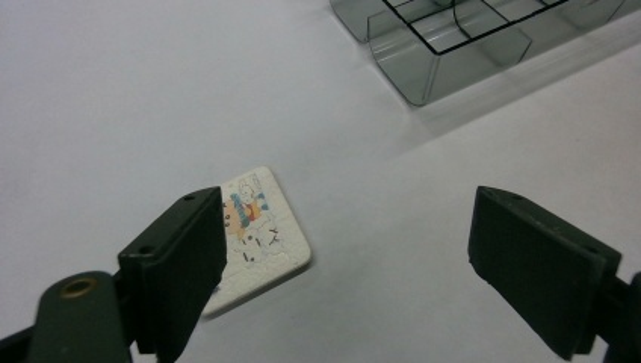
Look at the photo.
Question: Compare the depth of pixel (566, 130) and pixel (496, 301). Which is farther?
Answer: pixel (566, 130)

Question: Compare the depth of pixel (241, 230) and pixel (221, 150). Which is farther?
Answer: pixel (221, 150)

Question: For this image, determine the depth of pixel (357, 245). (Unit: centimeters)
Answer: 15.5

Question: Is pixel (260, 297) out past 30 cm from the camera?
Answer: nope

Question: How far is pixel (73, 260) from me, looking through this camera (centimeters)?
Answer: 16.4

